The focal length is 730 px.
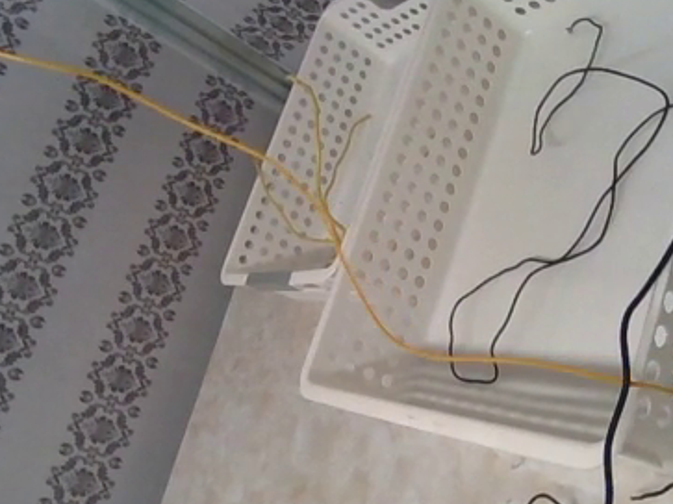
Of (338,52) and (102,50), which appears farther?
(102,50)

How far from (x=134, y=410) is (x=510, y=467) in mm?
557

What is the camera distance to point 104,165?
2.852 feet

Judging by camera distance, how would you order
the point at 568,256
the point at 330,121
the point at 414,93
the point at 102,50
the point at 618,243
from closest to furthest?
the point at 618,243, the point at 568,256, the point at 414,93, the point at 330,121, the point at 102,50

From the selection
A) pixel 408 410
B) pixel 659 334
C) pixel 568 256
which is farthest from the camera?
pixel 568 256

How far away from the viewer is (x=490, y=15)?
557 millimetres

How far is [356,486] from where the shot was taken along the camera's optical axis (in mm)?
510

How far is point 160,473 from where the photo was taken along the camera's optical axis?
85.0 cm

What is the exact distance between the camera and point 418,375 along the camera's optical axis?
1.642 feet

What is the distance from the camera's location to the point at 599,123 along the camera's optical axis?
1.501 feet

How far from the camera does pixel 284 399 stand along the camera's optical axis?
652 mm

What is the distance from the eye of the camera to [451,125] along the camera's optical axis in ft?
1.764

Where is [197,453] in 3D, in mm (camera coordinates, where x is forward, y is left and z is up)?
(758, 144, -210)

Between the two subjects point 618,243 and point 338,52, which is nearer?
point 618,243

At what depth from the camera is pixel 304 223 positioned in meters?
0.709

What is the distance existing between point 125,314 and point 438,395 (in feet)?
1.617

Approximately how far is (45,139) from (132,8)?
0.192 m

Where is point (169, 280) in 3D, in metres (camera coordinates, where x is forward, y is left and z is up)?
(0.891, 0.198, -0.036)

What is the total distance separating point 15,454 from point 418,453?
0.500 meters

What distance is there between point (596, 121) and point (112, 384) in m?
0.610

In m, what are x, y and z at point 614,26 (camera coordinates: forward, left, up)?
(0.485, -0.186, 0.151)

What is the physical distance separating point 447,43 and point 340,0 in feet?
0.673

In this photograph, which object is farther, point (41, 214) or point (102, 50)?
point (102, 50)
